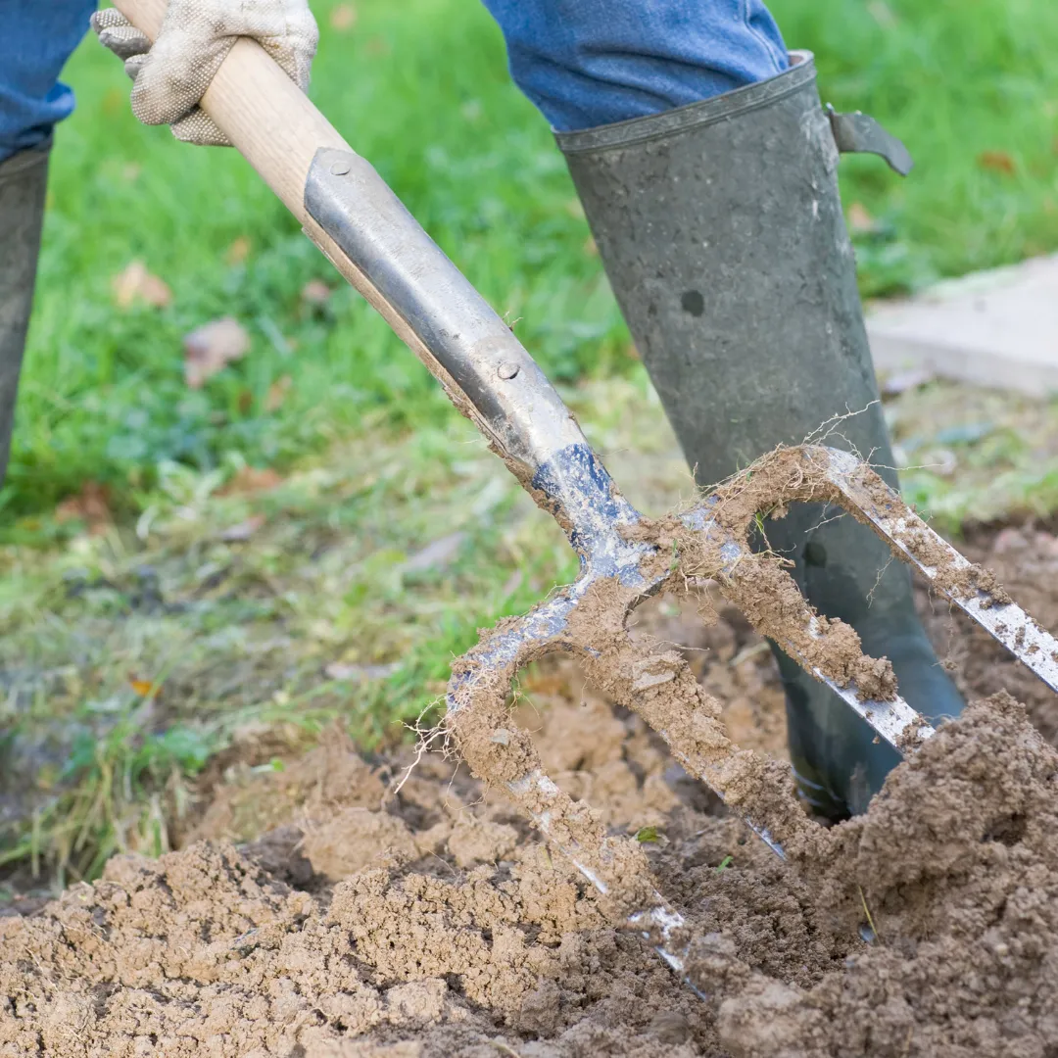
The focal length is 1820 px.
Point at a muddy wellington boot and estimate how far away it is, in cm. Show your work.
Position in the image: (764, 359)
Endpoints: (696, 105), (881, 782)
Size in the image = sqrt((881 - 696)^2 + (782 - 105)^2) = 702 px
Real size ≈ 33.7 cm
Distance from the camera = focal length * real size / size in the image = 1820 * 33.7 / 702 = 87.4 cm
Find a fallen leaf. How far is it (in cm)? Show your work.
Position in the image: (213, 349)
Endpoints: (184, 375), (240, 324)
Size in the image = sqrt((240 - 184)^2 + (375 - 324)^2) = 76 px
Real size ≈ 6.2 cm
Distance from the camera = focal length * real size / size in the image = 1820 * 6.2 / 76 = 148.5 cm
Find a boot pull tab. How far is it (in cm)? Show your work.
Position in the image: (868, 139)
Endpoints: (827, 115), (912, 166)
Size in the image = sqrt((912 - 827)^2 + (166 - 115)^2) = 99 px
Real size ≈ 5.0 cm
Distance from the camera = focal length * real size / size in the image = 1820 * 5.0 / 99 = 91.9 cm
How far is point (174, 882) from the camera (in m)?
0.83
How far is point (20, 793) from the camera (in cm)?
102.1
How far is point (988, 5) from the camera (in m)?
1.92
